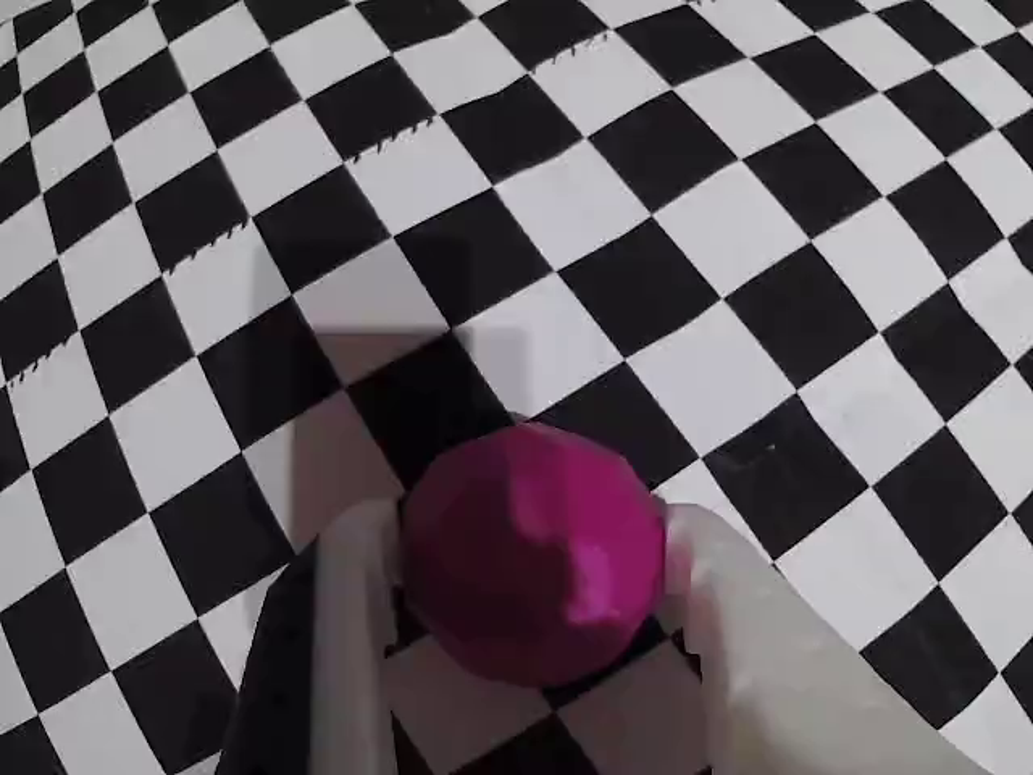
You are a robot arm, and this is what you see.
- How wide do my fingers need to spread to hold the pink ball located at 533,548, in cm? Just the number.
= 3.5
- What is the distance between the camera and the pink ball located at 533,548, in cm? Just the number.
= 10.9
